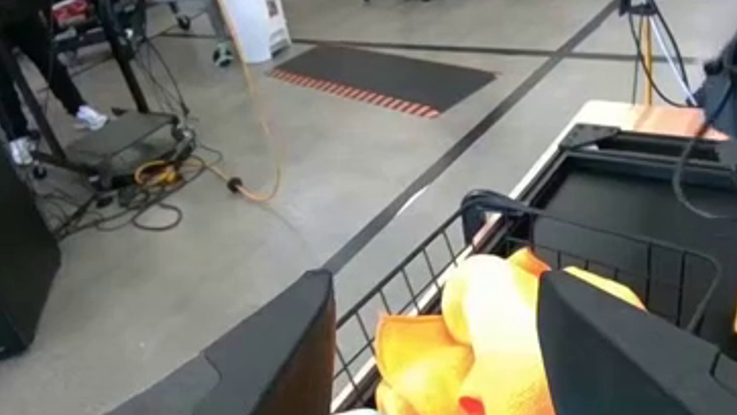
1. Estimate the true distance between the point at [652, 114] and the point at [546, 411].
That's roughly 61.9 centimetres.
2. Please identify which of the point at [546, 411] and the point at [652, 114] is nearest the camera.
The closer one is the point at [546, 411].
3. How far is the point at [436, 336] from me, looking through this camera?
Somewhere near 52.7 centimetres.
